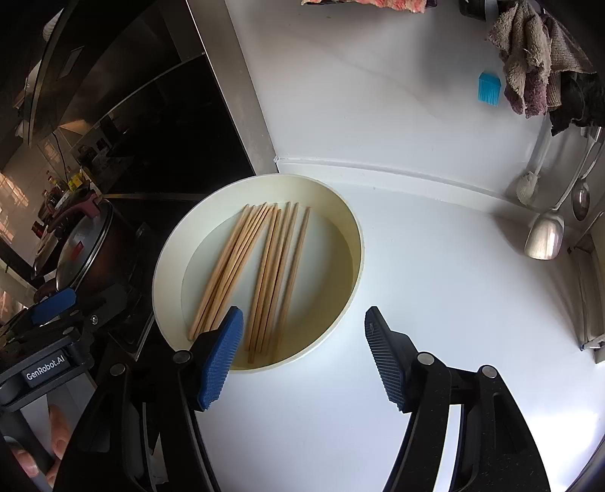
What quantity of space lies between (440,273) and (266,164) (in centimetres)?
34.8

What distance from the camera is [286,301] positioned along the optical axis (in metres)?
0.288

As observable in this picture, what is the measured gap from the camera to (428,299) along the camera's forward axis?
0.278 m

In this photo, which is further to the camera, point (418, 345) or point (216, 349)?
point (418, 345)

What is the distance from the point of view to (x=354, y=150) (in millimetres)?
362

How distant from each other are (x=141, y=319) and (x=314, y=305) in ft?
1.035

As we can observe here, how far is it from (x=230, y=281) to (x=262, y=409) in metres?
0.179

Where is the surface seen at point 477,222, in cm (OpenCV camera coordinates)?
(30.5, -6.2, 32.1)

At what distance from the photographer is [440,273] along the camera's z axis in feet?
0.958

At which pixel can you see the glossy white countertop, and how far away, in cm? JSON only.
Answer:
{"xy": [435, 295], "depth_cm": 27.8}

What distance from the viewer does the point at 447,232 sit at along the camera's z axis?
323 millimetres

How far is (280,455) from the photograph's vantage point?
0.680ft

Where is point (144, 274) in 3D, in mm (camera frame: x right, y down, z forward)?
(-282, 31, 344)

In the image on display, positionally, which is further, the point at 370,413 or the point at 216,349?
the point at 370,413

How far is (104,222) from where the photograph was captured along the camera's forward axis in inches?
10.40

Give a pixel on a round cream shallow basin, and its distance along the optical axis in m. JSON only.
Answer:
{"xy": [351, 227], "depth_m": 0.278}

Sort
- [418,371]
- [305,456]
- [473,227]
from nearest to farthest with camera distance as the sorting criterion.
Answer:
[418,371] → [305,456] → [473,227]

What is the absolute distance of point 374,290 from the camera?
0.301m

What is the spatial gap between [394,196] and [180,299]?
0.396 meters
